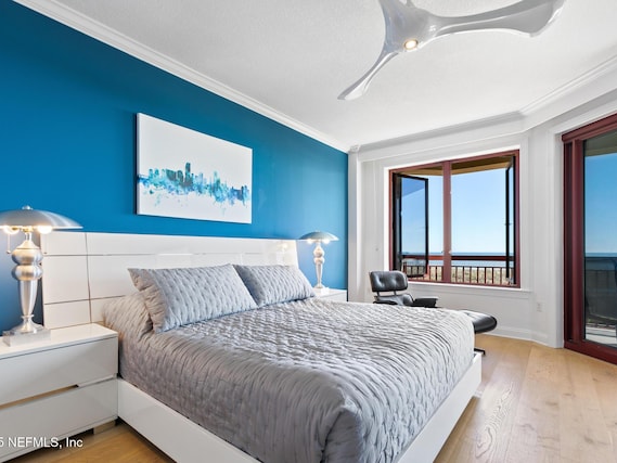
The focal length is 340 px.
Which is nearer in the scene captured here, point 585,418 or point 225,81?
point 585,418

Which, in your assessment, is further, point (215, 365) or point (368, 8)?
point (368, 8)

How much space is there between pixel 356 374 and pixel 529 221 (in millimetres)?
3739

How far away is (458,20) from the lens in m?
1.70

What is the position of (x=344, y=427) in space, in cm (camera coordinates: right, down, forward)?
(11, 61, 104)

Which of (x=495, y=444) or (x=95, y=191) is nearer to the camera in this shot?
(x=495, y=444)

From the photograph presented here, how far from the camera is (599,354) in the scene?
3.22 metres

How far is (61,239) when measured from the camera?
220 cm

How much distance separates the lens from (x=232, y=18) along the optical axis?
2.24 metres

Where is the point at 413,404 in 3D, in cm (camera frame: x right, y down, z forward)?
(43, 72, 138)

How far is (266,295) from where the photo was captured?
2741mm

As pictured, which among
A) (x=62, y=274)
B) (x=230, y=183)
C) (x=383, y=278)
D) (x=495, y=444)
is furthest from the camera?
(x=383, y=278)

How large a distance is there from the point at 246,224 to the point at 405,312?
1.81 meters

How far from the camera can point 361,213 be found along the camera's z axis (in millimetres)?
5302

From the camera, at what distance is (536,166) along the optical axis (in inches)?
153

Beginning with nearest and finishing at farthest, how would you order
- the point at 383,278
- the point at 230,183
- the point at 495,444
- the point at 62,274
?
the point at 495,444
the point at 62,274
the point at 230,183
the point at 383,278

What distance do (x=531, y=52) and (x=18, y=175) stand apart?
3.71 metres

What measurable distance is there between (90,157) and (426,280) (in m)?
4.41

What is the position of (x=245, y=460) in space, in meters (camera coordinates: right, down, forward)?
(-0.24, 0.87, 1.28)

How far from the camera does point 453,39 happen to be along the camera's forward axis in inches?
96.8

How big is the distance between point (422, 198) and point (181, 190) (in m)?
3.61

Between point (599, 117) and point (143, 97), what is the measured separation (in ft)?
13.3

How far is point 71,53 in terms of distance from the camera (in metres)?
2.28
